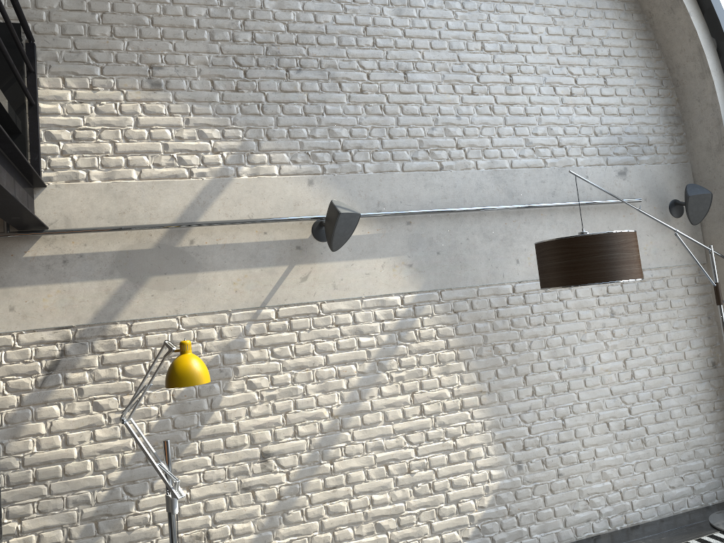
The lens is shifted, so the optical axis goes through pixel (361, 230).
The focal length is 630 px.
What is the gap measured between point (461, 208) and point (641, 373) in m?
1.81

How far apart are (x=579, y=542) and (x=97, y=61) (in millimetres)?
4229

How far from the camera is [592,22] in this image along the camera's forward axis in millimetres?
4774

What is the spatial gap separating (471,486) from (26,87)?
344cm

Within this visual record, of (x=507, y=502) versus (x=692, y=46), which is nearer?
(x=507, y=502)

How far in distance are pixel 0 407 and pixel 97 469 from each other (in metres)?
0.58

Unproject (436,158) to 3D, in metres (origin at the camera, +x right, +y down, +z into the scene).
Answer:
(0.50, -0.49, 4.18)

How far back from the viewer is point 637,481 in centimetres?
433

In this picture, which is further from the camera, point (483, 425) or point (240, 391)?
point (483, 425)

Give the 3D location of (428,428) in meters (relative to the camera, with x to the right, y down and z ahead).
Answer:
(0.42, 1.23, 3.90)

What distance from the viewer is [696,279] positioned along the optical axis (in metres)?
4.74

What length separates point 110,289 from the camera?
3431 mm

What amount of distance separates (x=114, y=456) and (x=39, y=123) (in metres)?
1.85

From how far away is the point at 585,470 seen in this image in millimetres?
4205

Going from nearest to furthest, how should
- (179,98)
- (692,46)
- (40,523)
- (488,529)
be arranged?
1. (40,523)
2. (179,98)
3. (488,529)
4. (692,46)

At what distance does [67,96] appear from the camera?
11.5 ft

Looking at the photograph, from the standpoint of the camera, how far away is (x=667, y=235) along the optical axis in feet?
15.5

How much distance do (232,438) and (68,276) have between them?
1270mm

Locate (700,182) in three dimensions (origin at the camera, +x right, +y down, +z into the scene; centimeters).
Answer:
(260, -37, 481)

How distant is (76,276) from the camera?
3385 mm

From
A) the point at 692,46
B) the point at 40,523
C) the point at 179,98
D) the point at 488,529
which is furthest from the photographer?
the point at 692,46

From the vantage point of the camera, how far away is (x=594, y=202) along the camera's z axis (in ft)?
14.7

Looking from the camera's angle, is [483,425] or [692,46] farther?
[692,46]
